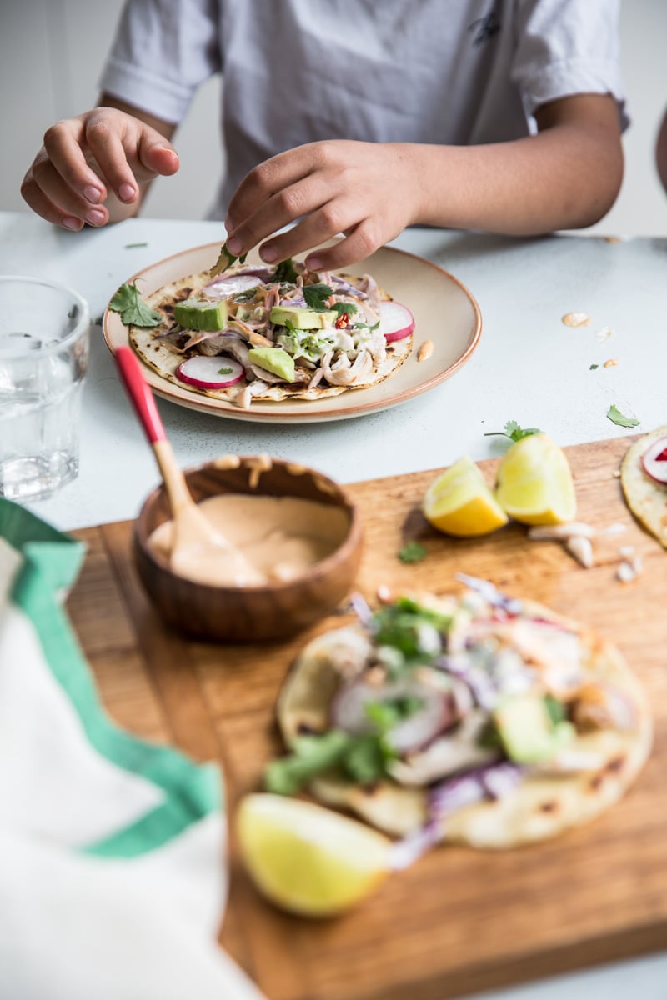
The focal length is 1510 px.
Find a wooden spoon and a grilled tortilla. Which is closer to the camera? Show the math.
Wooden spoon: pixel (185, 513), depth ≈ 68.6 cm
Grilled tortilla: pixel (471, 722), depth ≈ 60.7 cm
Compare the depths: 60.7 < 68.6
Answer: grilled tortilla
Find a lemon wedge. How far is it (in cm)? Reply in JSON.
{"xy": [309, 855], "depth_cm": 55.7}
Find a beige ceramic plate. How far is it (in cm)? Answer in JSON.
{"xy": [397, 279], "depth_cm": 97.7}
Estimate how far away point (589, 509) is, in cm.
76.9
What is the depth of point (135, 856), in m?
0.57
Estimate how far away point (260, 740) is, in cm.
63.4
